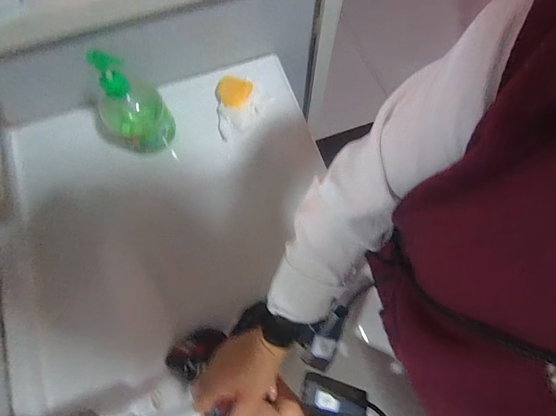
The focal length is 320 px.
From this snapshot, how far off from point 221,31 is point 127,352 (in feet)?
1.629

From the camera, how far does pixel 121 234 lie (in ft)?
1.671

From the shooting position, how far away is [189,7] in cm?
42.6

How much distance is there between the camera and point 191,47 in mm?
497

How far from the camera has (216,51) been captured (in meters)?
0.521

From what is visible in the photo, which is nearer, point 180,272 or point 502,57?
point 502,57

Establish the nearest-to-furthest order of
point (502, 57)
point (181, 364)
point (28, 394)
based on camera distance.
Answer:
point (502, 57)
point (28, 394)
point (181, 364)

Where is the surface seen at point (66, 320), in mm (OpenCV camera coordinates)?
(-291, 156, 448)

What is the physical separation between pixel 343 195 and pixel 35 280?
435 millimetres

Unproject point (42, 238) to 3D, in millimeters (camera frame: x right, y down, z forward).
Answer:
(-331, 43, 458)

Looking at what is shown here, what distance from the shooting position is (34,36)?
1.263 feet

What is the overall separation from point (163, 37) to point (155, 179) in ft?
0.679

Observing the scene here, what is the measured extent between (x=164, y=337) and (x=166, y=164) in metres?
0.272

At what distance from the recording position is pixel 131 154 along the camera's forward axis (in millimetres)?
507

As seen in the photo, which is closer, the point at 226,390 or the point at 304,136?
the point at 226,390

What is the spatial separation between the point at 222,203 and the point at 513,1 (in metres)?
0.448

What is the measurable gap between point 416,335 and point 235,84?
1.443ft

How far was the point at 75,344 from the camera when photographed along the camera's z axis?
1.446 feet

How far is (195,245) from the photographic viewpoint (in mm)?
548

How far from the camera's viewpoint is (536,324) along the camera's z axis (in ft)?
0.544

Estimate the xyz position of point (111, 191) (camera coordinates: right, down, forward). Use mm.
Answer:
(-257, -26, 500)

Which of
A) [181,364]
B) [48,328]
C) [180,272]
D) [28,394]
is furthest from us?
[180,272]

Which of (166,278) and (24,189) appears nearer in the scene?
(24,189)
